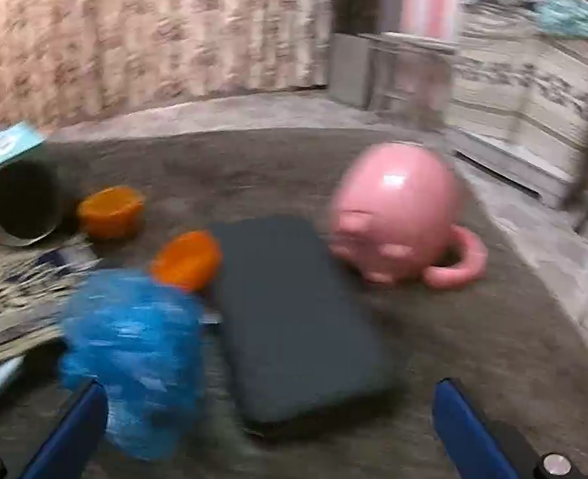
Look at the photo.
Q1. What distance is point (398,16) from the camera at?
A1. 92.3 in.

Q2. how far away is the blue plastic bag @ (135,349) from the camera in this shot
A2. 5.3 in.

Q3. When you look at this picture and think about how far things are from the camera, which would you say is nearer, point (572,39) or point (87,273)?
A3. Point (87,273).

Q4. please estimate depth for point (578,358)
A4. 7.8 in.

Q5. How far is it from the blue plastic bag @ (135,349) over to point (291,294)?
A5. 3.8 in.

Q6. Give the depth of point (291,294) relative to the camera.
A6. 8.4 in.

